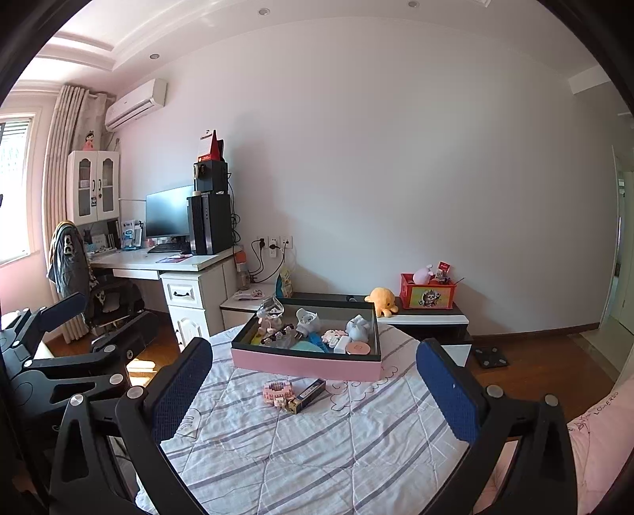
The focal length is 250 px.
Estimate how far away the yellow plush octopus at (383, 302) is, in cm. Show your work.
Actual size ≈ 17.5 cm
Edge pixels: (373, 289), (392, 314)
Apparent size = sqrt((392 - 373)^2 + (314 - 289)^2) = 31 px
Distance = focal length * actual size / apparent size = 250 * 17.5 / 31 = 141.1 cm
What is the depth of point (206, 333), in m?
1.279
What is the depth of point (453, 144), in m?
1.253
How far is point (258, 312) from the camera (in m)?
0.518
